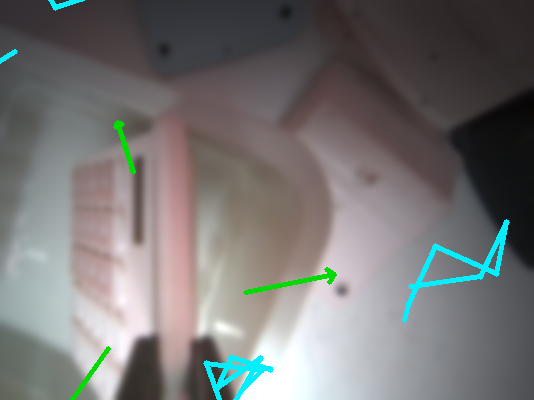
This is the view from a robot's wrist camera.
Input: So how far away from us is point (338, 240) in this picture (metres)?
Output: Somewhere near 0.264 m.
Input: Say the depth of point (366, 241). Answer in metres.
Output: It's roughly 0.263 m from the lens.
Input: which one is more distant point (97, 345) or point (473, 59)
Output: Point (473, 59), it's more distant.
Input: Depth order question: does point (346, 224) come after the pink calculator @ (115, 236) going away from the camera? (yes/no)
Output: Yes.
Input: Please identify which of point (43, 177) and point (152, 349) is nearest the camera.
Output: Point (152, 349), I think.
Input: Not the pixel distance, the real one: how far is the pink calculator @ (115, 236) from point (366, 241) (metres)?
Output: I get 0.194 m.
